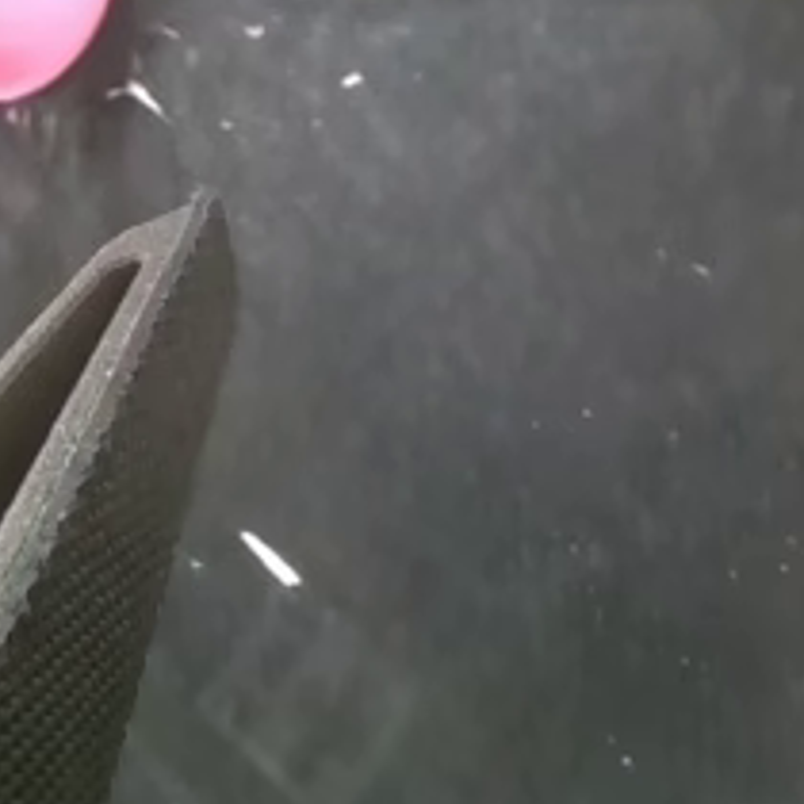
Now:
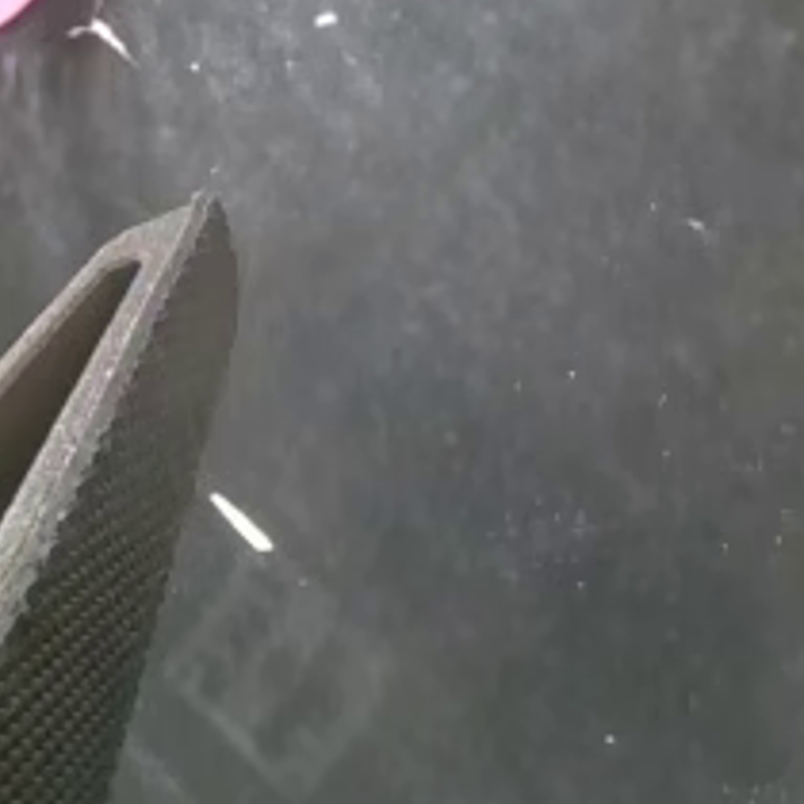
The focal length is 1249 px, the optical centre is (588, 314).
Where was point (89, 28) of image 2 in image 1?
[127, 90]
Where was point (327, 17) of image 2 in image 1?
[353, 78]
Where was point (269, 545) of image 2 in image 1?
[298, 580]
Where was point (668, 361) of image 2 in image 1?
[677, 400]
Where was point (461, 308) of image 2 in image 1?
[481, 351]
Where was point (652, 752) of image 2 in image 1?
[666, 773]
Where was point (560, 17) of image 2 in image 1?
[574, 78]
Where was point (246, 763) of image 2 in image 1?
[275, 792]
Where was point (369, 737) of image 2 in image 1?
[394, 764]
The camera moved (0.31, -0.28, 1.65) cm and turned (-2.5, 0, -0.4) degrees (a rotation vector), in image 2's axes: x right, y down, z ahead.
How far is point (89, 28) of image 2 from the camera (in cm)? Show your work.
Match in image 1: (127, 90)
Lens distortion: small
With the camera's turn undone = (127, 90) rotated by (2.5, 0, 0.4) degrees = (125, 30)
Parallax in x = 125 - 89 = 36 px
Pixels from centre = 125 - 588 = -463 px
Depth = (focal length * move right - pixels from centre * move ahead) / parallax = (1249 * 0.31 - (-463) * 1.65) / 36 = (387.19 - (-763.95)) / 36 = 1151.14 / 36 = 32.0 cm
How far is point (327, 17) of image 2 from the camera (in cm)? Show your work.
Match in image 1: (353, 78)
Lens distortion: small
With the camera's turn undone = (353, 78) rotated by (2.5, 0, 0.4) degrees = (353, 19)
Parallax in x = 353 - 327 = 26 px
Pixels from centre = 353 - 588 = -235 px
Depth = (focal length * move right - pixels from centre * move ahead) / parallax = (1249 * 0.31 - (-235) * 1.65) / 26 = (387.19 - (-387.75)) / 26 = 774.94 / 26 = 29.8 cm
